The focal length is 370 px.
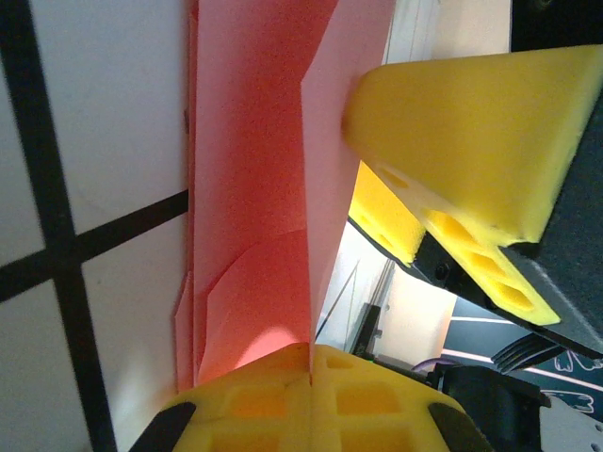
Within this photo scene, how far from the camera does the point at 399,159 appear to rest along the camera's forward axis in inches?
2.62

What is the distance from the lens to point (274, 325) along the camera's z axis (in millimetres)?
103

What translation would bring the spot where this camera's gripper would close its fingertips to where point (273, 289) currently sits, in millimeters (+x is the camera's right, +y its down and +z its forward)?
(-8, -18, 4)

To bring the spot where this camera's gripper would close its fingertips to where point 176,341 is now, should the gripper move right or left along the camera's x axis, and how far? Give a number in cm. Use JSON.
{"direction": "left", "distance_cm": 2.5}

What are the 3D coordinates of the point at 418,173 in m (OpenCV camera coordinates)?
(0.021, -0.009, 0.065)

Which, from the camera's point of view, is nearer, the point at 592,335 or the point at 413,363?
the point at 592,335

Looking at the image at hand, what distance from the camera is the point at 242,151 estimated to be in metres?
0.072

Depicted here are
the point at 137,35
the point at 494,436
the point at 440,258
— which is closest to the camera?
the point at 137,35

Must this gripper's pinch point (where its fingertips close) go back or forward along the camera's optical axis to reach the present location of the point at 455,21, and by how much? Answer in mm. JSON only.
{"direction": "forward", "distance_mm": 389}

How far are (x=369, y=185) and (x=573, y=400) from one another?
69.6cm

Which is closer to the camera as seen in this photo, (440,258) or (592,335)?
(592,335)

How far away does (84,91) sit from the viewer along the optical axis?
43mm

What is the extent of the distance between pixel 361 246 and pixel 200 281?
0.194 m

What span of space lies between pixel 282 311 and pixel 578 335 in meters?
0.067

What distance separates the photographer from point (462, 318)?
0.631 m

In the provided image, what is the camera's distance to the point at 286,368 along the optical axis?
0.254 feet

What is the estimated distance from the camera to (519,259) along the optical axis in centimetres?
6.0

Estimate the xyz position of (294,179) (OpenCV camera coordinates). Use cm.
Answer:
(-0.1, -1.2, 9.0)

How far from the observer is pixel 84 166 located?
0.045 metres

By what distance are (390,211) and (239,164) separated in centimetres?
6.3

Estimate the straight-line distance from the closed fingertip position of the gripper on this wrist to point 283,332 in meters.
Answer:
0.016

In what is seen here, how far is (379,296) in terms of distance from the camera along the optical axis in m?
0.485

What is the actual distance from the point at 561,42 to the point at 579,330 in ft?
0.340

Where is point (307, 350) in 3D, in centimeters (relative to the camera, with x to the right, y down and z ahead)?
(0.2, 2.8, 8.5)

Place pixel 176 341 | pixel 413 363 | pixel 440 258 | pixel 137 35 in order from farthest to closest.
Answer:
pixel 413 363, pixel 440 258, pixel 176 341, pixel 137 35
